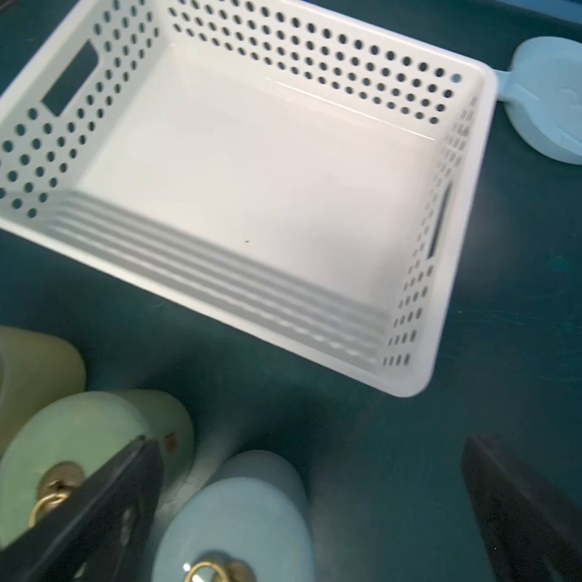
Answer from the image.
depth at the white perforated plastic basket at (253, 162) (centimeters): 33
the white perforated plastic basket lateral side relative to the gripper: left
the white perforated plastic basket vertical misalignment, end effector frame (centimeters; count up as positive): 4
